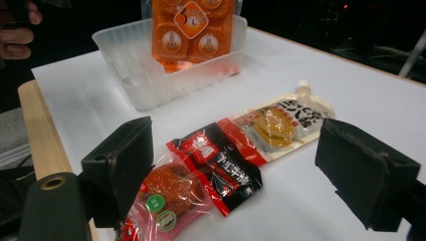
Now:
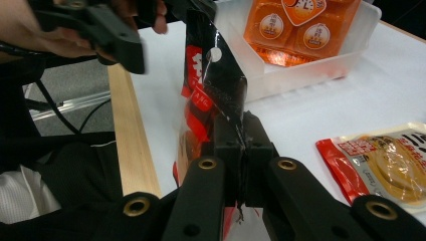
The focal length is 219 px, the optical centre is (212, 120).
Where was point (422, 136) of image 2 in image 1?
[289, 101]
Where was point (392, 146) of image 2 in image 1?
[269, 111]
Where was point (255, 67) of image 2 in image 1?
[158, 73]
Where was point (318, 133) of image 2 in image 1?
[219, 115]
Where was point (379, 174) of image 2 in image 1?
[262, 132]
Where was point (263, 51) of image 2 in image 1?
[171, 63]
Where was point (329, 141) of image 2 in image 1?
[226, 119]
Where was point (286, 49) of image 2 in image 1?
[189, 58]
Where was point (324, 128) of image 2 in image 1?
[223, 111]
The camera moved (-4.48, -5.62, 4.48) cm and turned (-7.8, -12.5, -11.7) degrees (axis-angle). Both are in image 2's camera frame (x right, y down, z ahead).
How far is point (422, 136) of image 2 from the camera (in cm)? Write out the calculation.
Same point in image 1: (289, 101)
Lens distortion: small
Corrected for the turn = (289, 101) rotated by (7.8, 12.5, 11.7) degrees = (356, 90)
Disparity in x = 356 - 422 = -66 px
Pixels from centre = 356 - 212 = 144 px
Depth = (focal length * move right - pixels from centre * move ahead) / disparity = (219 * (-4.48) - 144 * 4.48) / (-66) = (-981.12 - 645.12) / (-66) = -1626.24 / (-66) = 24.6 cm
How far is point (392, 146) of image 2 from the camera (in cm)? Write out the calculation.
Same point in image 1: (269, 111)
Lens distortion: small
Corrected for the turn = (269, 111) rotated by (7.8, 12.5, 11.7) degrees = (329, 97)
Disparity in x = 329 - 392 = -63 px
Pixels from centre = 329 - 212 = 117 px
Depth = (focal length * move right - pixels from centre * move ahead) / disparity = (219 * (-4.48) - 117 * 4.48) / (-63) = (-981.12 - 524.16) / (-63) = -1505.28 / (-63) = 23.9 cm
